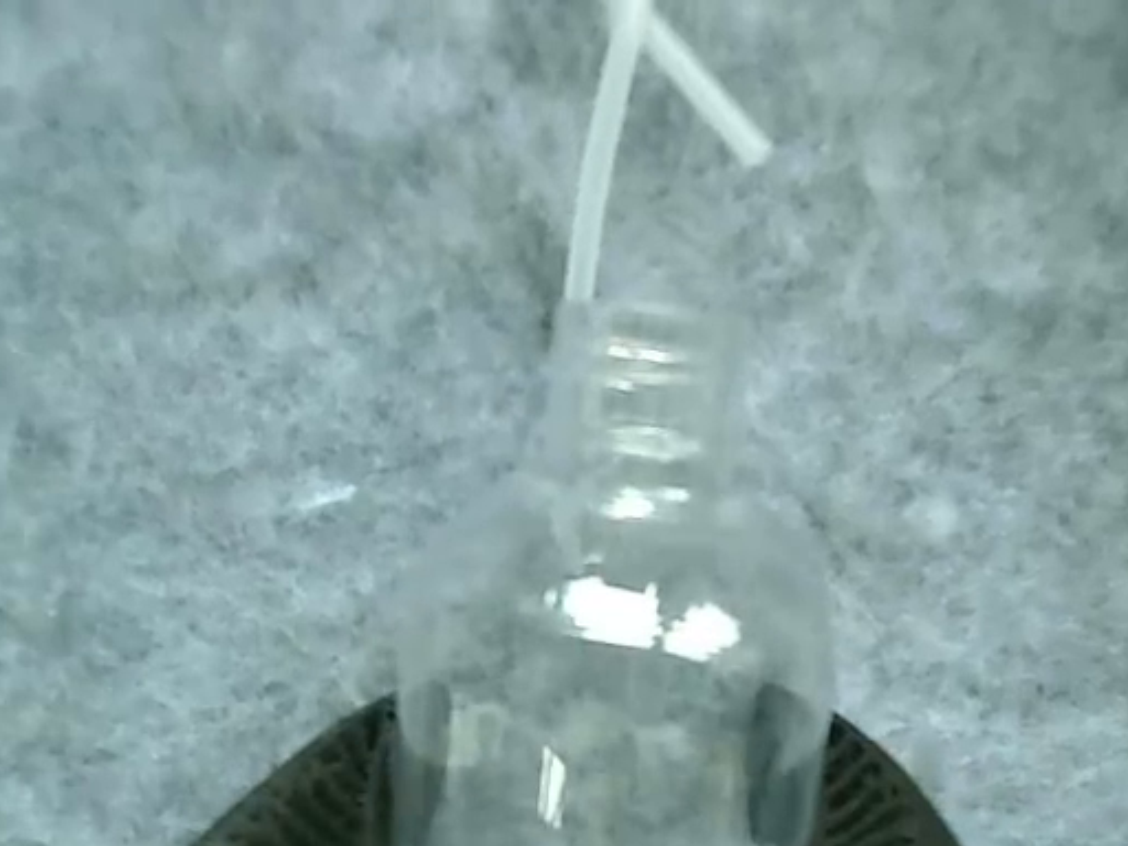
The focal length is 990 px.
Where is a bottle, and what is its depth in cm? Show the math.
Pixel: (615, 673)
Edge pixels: (399, 675), (832, 695)
Size in pixels = √((832 - 399)² + (695 - 675)²) = 433 px
Actual size ≈ 4.9 cm
Distance = focal length · actual size / size in pixels = 990 · 4.9 / 433 = 11.2 cm
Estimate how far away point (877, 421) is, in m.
0.113
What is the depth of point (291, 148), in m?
0.110
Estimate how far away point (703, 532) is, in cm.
10.8
